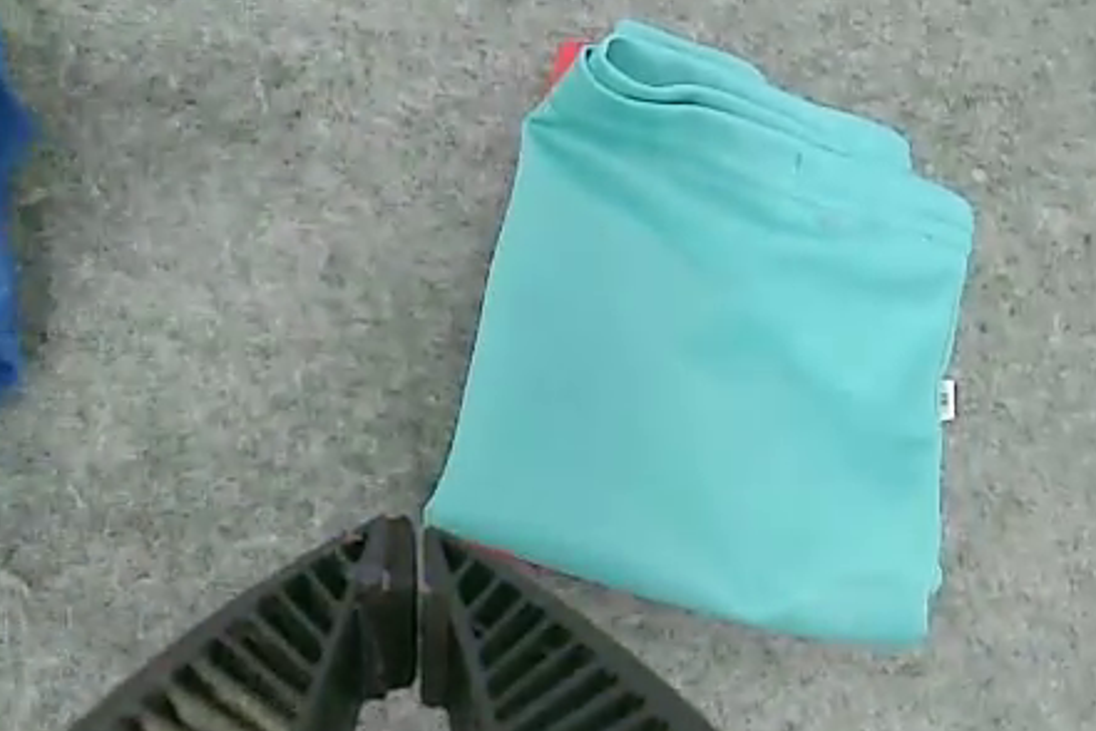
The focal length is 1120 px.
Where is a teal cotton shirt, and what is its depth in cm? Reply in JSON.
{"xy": [699, 418], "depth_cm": 31.7}
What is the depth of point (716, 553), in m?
0.307
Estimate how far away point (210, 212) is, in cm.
33.1
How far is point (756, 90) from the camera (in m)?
0.333
